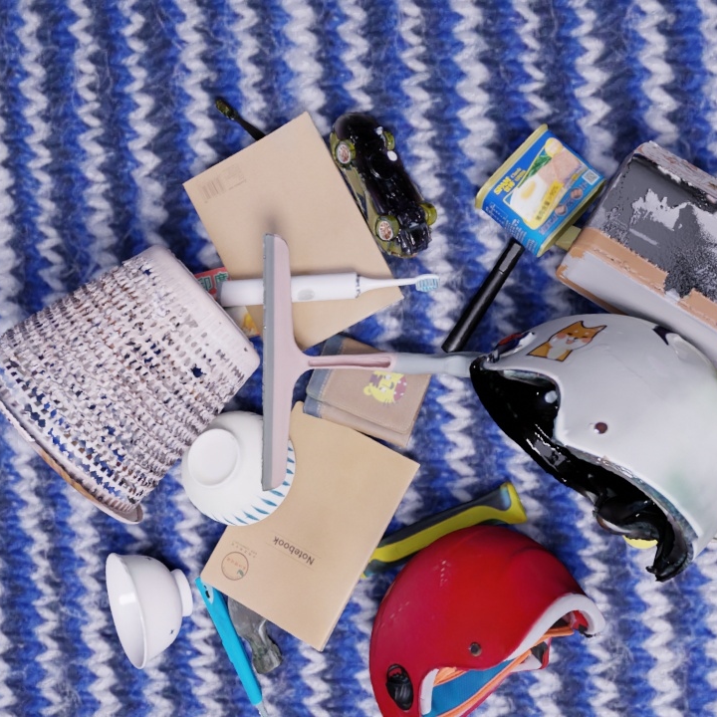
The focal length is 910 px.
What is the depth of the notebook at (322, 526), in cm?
92.5
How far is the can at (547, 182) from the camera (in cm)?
88.8
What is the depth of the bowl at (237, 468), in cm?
91.5
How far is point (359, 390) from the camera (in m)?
0.914
